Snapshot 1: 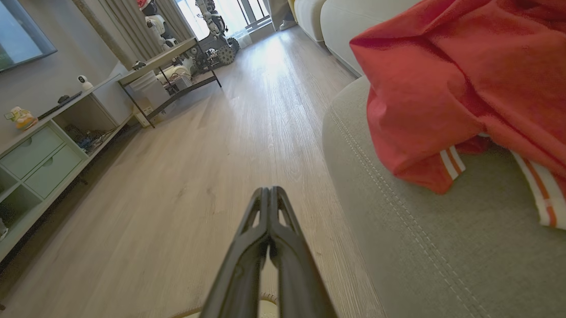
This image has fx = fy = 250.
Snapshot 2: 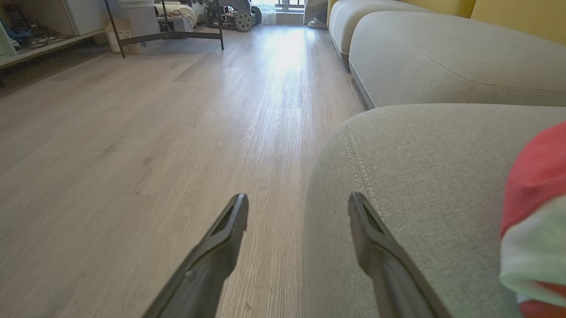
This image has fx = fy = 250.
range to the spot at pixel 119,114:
1.08 metres
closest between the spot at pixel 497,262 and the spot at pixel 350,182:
The spot at pixel 497,262
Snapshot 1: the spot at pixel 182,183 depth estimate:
1.16 metres
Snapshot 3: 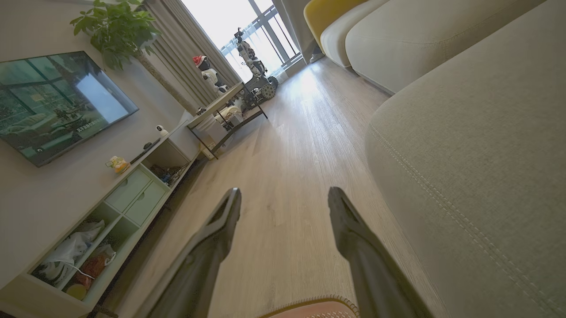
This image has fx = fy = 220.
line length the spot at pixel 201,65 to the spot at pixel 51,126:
1.94 metres
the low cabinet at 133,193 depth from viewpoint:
1.55 metres
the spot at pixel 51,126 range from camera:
1.56 metres
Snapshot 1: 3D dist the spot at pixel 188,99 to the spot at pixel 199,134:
1.00 metres
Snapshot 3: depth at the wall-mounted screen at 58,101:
1.68 metres
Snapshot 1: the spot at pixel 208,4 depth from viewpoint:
2.73 metres
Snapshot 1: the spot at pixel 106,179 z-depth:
1.64 metres
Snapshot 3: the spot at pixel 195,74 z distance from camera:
3.29 metres
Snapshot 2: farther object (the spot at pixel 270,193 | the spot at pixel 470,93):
The spot at pixel 270,193
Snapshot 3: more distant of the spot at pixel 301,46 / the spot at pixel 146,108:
The spot at pixel 301,46
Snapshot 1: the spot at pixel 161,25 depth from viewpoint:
2.78 metres
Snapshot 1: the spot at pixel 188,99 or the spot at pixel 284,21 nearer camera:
The spot at pixel 188,99
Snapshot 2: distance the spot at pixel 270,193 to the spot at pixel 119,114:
0.81 metres
